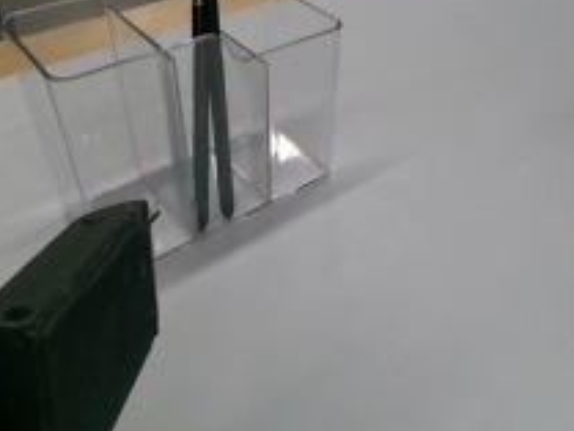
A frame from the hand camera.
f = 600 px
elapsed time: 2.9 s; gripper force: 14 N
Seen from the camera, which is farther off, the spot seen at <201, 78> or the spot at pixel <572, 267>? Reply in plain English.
Seen from the camera, of the spot seen at <201, 78> and the spot at pixel <572, 267> the further one is the spot at pixel <572, 267>.

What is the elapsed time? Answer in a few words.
2.9 s

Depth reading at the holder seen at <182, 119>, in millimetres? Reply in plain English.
The distance between the lens and the holder seen at <182, 119> is 234 mm.

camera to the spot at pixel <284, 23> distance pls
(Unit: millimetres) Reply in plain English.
The image puts the spot at pixel <284, 23> at a depth of 291 mm.

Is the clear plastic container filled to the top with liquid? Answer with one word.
No

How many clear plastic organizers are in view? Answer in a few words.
One

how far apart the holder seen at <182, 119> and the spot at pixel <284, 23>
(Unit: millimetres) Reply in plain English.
The direct distance between the holder seen at <182, 119> and the spot at pixel <284, 23> works out to 89 mm.

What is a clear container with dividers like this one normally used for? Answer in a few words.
Storing and organizing small items

